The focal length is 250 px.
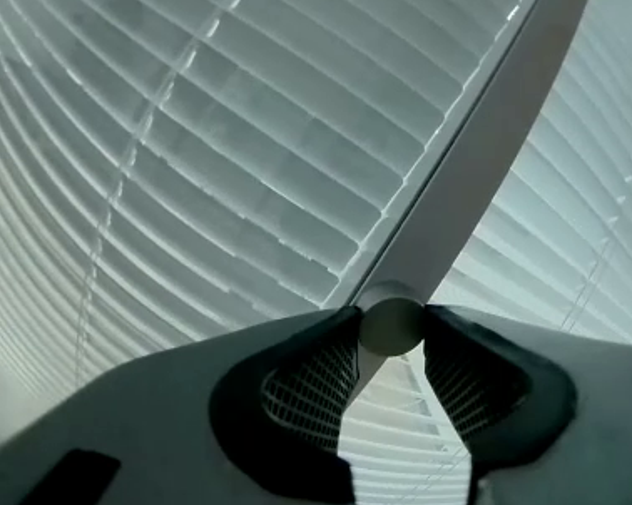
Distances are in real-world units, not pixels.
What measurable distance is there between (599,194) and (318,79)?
23.4 cm

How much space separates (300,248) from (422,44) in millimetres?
130

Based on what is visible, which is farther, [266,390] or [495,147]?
[495,147]

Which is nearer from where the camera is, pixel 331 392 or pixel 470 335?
pixel 470 335

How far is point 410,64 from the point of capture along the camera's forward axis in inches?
3.89

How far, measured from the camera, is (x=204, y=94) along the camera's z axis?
11.6cm

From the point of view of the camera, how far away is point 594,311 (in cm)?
15.5

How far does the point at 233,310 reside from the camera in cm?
15.7

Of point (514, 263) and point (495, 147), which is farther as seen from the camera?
point (514, 263)

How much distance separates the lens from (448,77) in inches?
3.86

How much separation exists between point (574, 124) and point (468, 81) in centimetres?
10.4

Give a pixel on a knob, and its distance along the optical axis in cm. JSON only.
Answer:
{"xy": [393, 323], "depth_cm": 10.1}

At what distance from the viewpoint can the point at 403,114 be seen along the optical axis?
0.11 m

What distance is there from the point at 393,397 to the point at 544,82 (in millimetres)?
227

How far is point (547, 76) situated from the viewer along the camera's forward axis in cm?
6.5

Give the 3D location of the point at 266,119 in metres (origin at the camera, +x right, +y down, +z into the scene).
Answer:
(-0.028, -0.065, 0.119)

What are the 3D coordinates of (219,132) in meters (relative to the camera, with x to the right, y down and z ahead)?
(-0.053, -0.059, 0.123)

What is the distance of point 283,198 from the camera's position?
0.13 m
